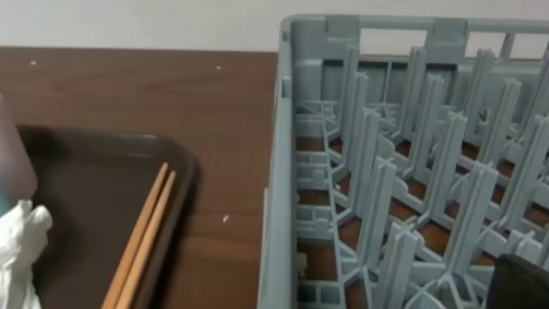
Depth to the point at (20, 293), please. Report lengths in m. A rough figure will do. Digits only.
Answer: 0.26
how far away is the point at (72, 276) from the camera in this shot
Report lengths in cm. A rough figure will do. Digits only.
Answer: 30
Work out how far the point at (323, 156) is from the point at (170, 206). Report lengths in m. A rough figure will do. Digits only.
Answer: 0.13
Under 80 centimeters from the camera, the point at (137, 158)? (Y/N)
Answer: Y.
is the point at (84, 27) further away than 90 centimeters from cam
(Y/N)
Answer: N.
